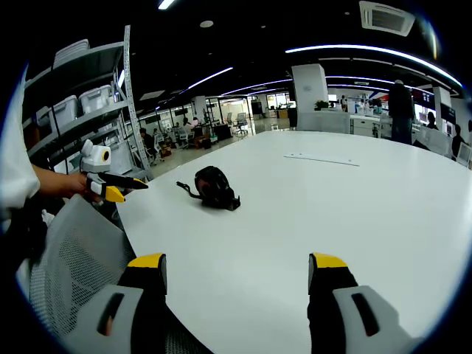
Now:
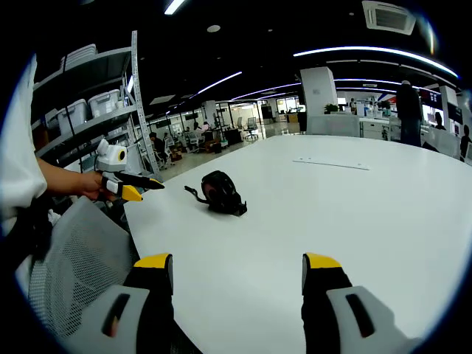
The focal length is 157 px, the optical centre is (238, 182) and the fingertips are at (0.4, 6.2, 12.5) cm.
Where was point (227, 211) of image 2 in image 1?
[221, 206]
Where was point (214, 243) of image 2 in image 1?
[209, 238]
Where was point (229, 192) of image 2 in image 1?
[223, 187]
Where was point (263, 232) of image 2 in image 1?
[258, 227]
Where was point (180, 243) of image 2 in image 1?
[175, 239]
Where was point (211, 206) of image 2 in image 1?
[204, 202]
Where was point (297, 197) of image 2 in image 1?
[290, 192]
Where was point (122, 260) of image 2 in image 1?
[117, 258]
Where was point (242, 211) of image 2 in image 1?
[236, 205]
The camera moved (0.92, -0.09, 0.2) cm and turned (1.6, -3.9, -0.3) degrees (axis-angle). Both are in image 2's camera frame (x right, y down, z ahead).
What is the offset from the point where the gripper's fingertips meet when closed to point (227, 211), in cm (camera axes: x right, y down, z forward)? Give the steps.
Match in image 1: (221, 206)
Lens distortion: small
With the camera's turn undone = (221, 206) rotated by (-1.6, 3.9, 0.3) degrees = (232, 210)
Shift in x = 232 - 227 = 5 px, too small to triangulate
Estimated depth ≈ 33.4 cm
Right of the camera ≈ -2.5 cm
Down from the camera ≈ 6.2 cm
From the fingertips = (right, down, depth) - fingertips = (-2.5, 6.2, 33.4) - (0.4, 6.2, 12.5) = (-2.9, 0.0, 20.9) cm
Would closing now pinch that exact spot? no
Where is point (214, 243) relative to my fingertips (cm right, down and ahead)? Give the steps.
Match in image 1: (209, 238)
Lens distortion: small
With the camera's turn undone = (209, 238) rotated by (-1.6, 3.9, 0.3) degrees = (219, 242)
Shift in x = 219 - 214 = 5 px, too small to triangulate
Estimated depth ≈ 26.0 cm
Right of the camera ≈ -4.4 cm
Down from the camera ≈ 10.7 cm
From the fingertips = (right, down, depth) - fingertips = (-4.4, 10.7, 26.0) - (0.4, 6.2, 12.5) = (-4.8, 4.5, 13.5) cm
Would closing now pinch that exact spot? no
